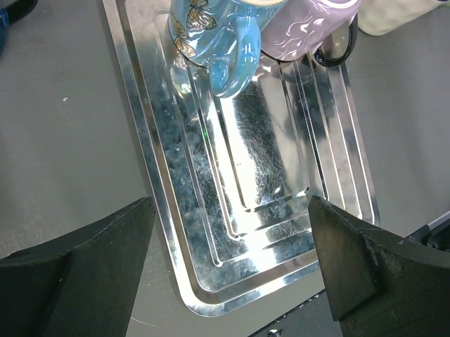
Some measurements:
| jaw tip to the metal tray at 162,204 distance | 5.0 inches. |
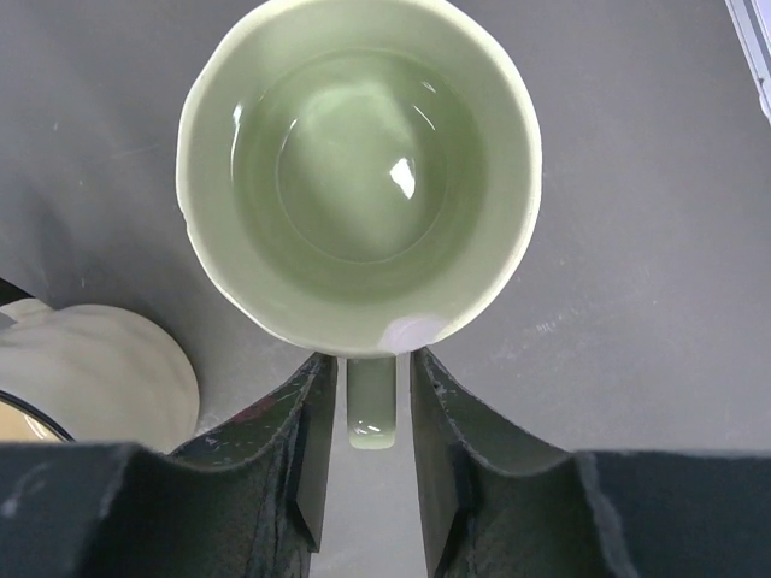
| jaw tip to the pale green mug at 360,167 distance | 2.8 inches. |
